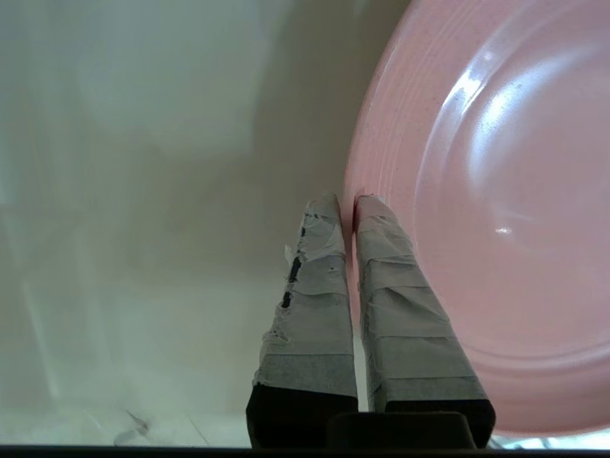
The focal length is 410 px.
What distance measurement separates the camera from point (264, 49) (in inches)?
5.29

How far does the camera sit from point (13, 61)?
0.134 metres

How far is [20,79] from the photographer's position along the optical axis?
0.135 metres

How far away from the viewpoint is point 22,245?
0.506ft

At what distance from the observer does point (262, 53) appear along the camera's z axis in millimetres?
134

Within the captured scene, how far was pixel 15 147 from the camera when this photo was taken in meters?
0.141

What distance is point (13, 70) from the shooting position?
135mm

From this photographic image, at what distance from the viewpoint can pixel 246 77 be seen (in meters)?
0.137

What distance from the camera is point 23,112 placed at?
13.8cm
